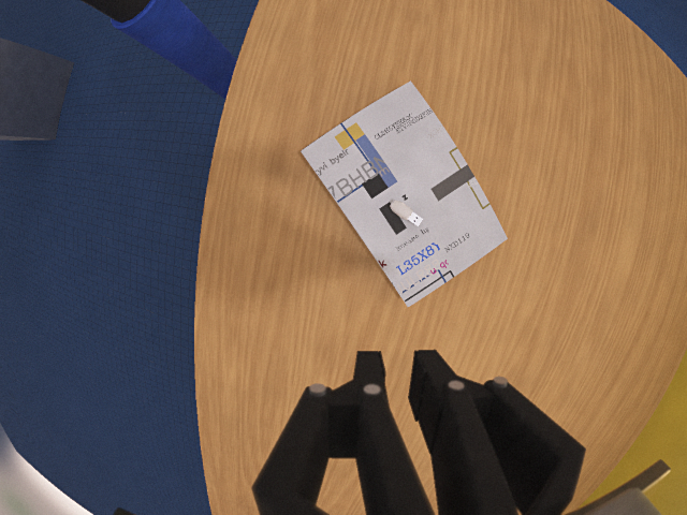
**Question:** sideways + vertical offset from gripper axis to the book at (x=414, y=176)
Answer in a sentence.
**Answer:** Shift 4.3 cm right and 9.4 cm up.

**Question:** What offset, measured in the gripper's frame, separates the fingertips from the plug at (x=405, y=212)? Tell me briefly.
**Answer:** Approximately 3.2 cm right, 6.0 cm up and 15.4 cm forward.

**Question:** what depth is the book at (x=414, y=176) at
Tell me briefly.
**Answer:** About 25.5 cm from the camera.

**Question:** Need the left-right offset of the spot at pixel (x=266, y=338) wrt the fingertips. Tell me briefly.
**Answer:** Close to 11.1 cm left.

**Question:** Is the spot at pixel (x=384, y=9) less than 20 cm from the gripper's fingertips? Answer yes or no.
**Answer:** No

